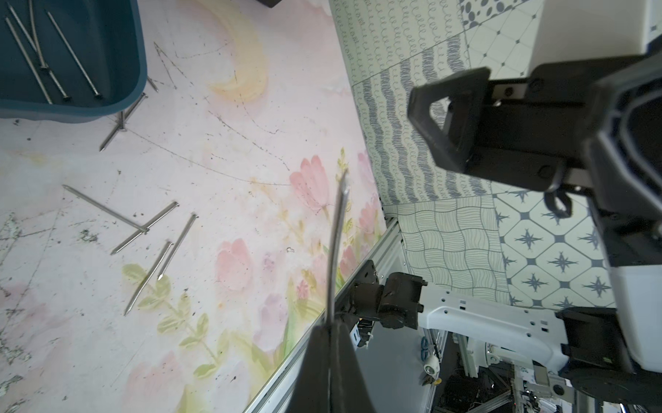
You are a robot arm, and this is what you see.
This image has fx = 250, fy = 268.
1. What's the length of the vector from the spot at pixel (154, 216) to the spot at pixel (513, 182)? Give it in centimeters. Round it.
33
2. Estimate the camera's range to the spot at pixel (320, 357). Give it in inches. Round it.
3
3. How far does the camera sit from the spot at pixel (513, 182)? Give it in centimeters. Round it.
16
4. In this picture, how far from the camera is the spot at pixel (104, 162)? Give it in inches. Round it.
9
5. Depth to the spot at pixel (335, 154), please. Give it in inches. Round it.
22
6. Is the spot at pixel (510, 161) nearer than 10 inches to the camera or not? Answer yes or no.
Yes.
